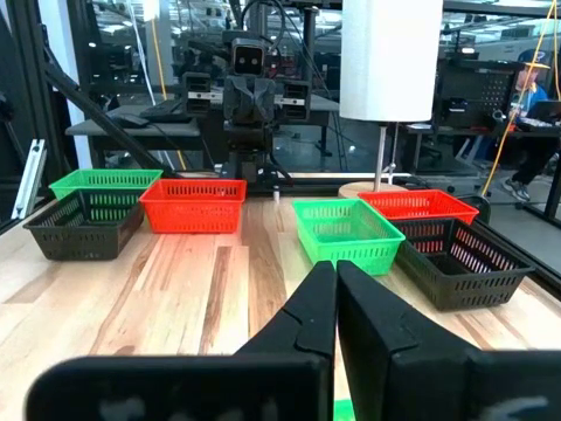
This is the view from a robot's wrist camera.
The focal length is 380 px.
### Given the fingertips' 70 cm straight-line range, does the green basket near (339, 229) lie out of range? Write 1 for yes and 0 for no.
0

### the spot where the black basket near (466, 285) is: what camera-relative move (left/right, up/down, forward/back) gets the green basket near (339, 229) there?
right by 11.8 cm, down by 5.1 cm, back by 15.8 cm

